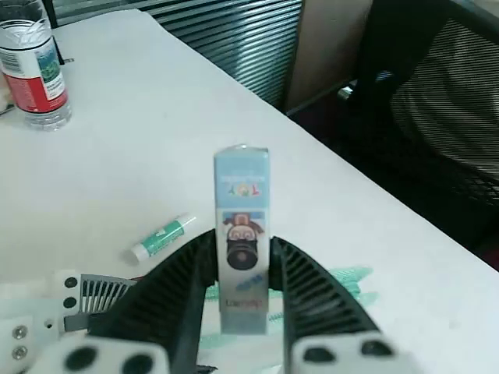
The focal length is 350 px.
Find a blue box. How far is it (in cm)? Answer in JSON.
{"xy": [241, 187], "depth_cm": 12.1}
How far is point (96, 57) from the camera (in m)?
0.619
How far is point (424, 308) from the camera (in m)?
0.422
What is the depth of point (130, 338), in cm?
8.4
